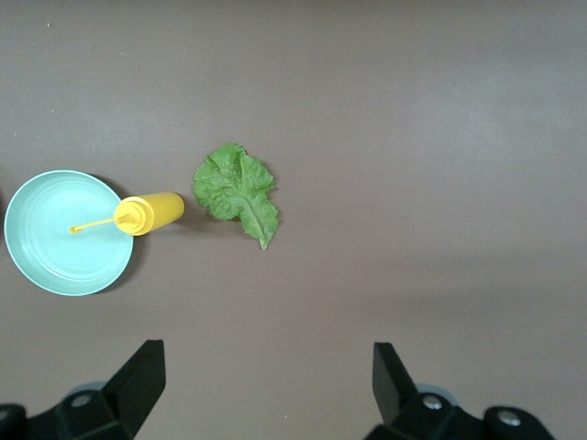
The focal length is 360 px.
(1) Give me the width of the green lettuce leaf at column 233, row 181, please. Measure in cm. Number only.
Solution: 10.2
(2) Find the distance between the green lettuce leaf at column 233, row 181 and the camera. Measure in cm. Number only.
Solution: 55.0
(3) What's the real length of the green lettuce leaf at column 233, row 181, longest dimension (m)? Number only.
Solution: 0.144
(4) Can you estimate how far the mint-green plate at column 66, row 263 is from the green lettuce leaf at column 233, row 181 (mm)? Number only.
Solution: 305
